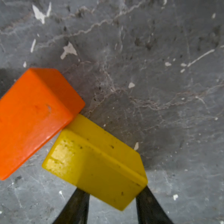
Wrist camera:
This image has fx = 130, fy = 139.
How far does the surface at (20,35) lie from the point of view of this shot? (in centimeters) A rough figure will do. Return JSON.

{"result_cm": 8}

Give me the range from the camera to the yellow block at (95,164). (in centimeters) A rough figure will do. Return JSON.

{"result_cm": 7}

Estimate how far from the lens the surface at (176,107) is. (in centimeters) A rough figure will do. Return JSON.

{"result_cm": 9}

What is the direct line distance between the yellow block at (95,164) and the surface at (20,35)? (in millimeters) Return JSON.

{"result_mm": 87}

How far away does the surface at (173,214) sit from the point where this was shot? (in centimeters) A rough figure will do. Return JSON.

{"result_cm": 12}

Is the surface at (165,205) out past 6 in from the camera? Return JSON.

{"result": false}

